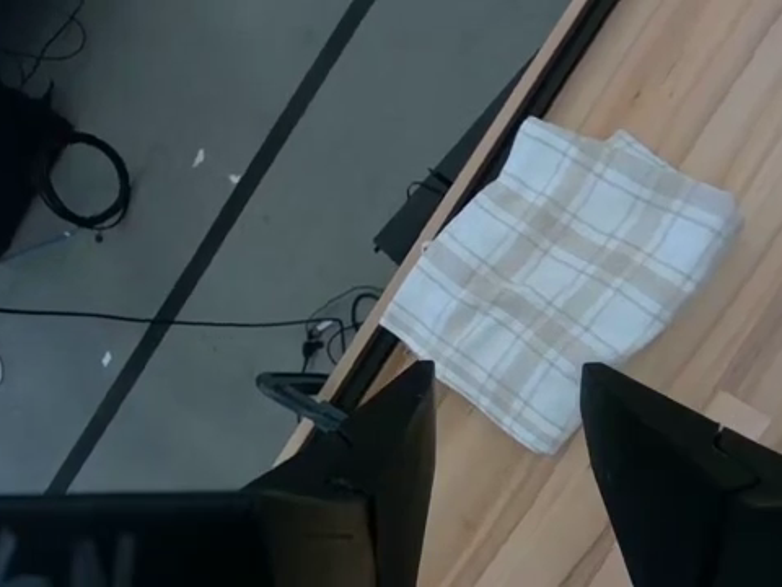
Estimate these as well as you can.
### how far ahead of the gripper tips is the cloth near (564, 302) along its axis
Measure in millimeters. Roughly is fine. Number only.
309

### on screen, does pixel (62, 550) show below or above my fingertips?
below

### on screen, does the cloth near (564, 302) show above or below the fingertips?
above

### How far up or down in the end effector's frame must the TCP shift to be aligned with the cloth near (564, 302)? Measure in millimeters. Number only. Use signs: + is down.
95

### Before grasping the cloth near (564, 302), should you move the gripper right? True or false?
true

